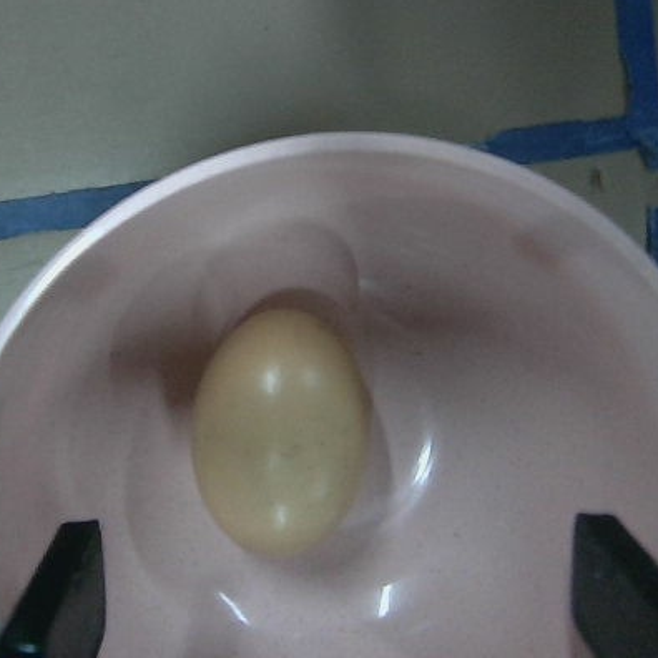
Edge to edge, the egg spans 1.6 inches.
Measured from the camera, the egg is 6.8 inches away.
